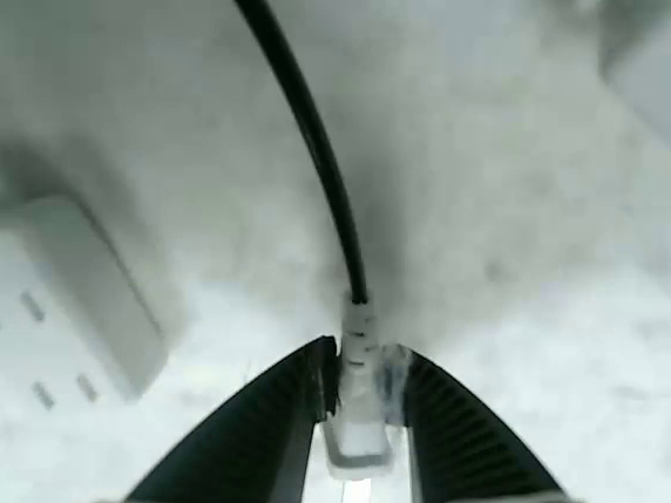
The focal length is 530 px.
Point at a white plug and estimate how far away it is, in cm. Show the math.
Location: (78, 337)
Opposite edges: (80, 210), (80, 406)
Span in the image = 406 - 210 = 196 px
Real span ≈ 4.8 cm
Distance from the camera = focal length · real span / span in the image = 530 · 4.8 / 196 = 13.0 cm
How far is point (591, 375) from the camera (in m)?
0.139
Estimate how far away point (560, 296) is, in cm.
12.9
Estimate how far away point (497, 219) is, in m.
0.120
